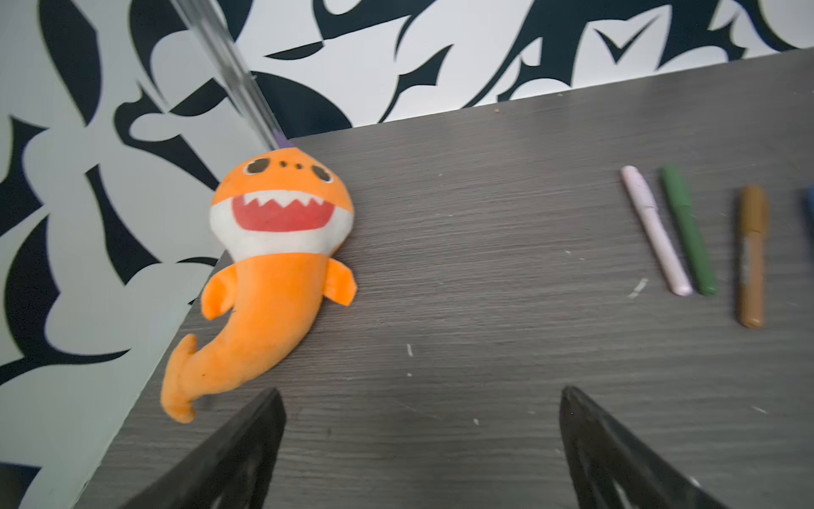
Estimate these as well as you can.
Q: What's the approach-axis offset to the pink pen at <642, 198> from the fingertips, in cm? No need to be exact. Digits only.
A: 19
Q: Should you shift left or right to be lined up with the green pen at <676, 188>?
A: right
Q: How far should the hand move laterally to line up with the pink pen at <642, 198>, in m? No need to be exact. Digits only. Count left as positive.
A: -0.21
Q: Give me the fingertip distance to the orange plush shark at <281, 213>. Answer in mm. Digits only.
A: 202
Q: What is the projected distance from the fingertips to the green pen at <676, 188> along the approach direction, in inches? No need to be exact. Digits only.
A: 8
